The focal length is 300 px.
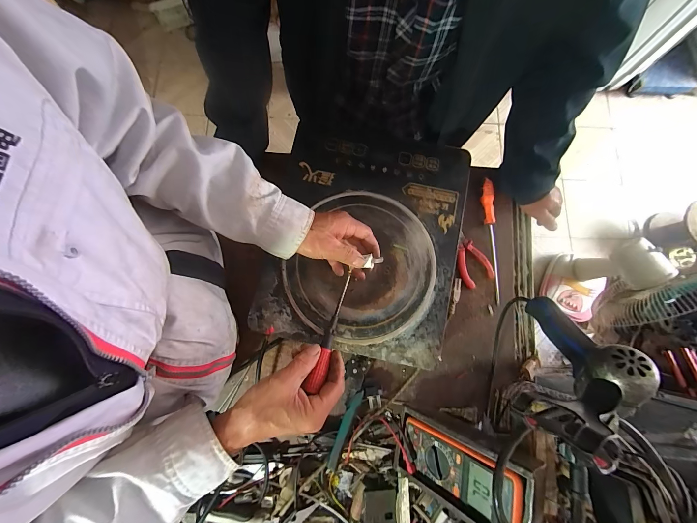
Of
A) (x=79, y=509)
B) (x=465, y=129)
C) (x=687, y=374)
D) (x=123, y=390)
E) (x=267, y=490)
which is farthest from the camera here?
(x=687, y=374)

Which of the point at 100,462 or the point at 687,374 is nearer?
the point at 100,462

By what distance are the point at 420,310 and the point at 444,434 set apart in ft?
0.59

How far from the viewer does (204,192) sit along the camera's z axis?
34.1 centimetres

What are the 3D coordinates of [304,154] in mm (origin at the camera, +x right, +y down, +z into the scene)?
(-81, -198, 548)

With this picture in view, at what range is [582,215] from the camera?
1404mm

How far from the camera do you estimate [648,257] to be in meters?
0.93

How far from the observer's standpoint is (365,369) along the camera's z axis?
1.710 feet

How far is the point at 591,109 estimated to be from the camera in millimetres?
1476

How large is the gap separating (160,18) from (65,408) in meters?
1.86

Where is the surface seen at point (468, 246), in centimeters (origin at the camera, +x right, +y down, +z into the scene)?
(22.5, -2.7, 55.7)

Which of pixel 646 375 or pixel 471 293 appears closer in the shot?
pixel 646 375

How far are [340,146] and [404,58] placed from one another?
0.16 m

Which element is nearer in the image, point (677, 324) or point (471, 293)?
point (471, 293)

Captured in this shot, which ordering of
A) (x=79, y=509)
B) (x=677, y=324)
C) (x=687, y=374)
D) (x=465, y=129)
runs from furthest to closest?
(x=677, y=324)
(x=687, y=374)
(x=465, y=129)
(x=79, y=509)

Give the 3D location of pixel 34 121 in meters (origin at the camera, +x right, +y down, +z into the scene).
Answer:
(-0.199, -0.089, 0.188)

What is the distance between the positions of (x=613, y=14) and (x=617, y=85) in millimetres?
1570

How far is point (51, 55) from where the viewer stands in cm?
19.6

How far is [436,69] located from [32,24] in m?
0.50

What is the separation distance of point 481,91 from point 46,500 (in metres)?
0.69

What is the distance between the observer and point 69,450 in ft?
0.60

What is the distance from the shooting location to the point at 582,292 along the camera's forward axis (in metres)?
1.29

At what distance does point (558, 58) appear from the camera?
0.40 metres
